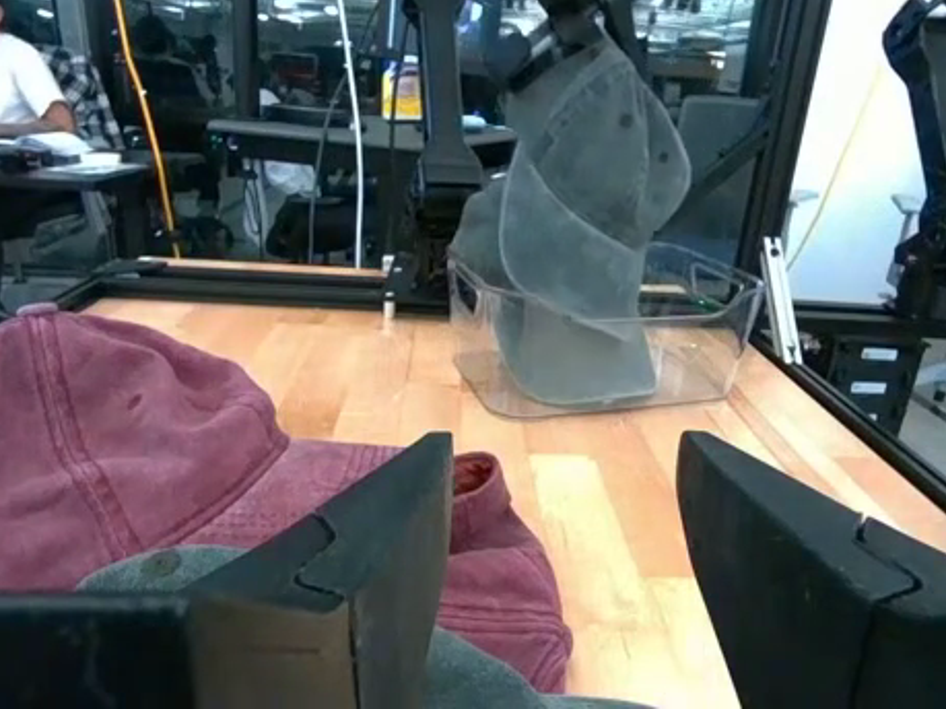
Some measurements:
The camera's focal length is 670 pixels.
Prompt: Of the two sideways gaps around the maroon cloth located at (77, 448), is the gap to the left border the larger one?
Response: No

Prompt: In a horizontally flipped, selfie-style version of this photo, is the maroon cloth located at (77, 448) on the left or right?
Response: Right

